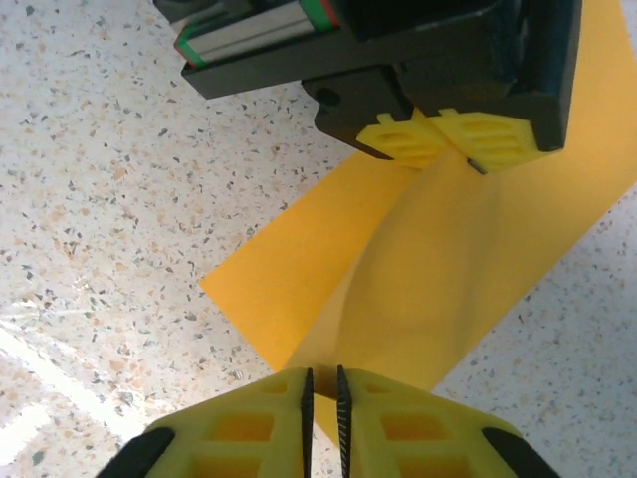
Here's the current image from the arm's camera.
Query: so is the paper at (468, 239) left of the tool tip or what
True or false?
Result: false
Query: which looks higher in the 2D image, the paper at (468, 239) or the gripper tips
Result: the paper at (468, 239)
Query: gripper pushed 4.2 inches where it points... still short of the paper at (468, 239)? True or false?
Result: false
